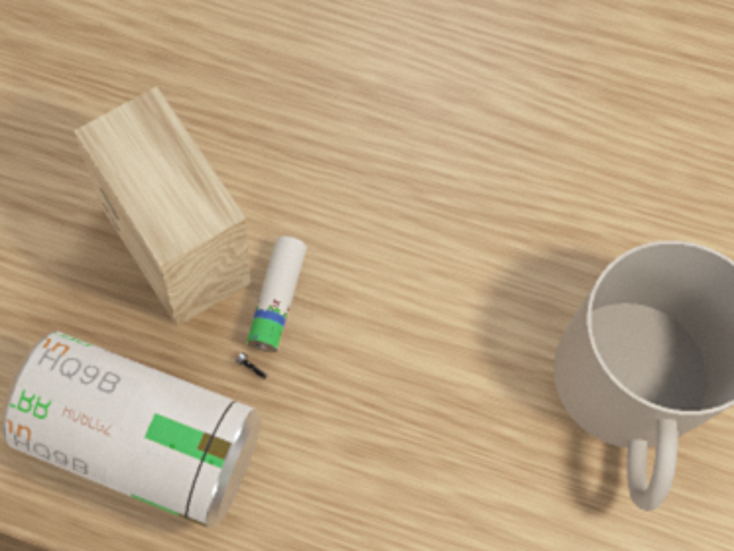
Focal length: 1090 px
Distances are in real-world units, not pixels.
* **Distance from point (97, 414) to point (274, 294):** 13cm
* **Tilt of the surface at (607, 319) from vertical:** 89°
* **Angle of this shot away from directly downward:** 23°
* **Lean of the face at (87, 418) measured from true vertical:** 73°
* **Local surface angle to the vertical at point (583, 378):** 1°
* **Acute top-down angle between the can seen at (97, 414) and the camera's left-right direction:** 21°
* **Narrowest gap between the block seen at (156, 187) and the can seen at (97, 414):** 4cm
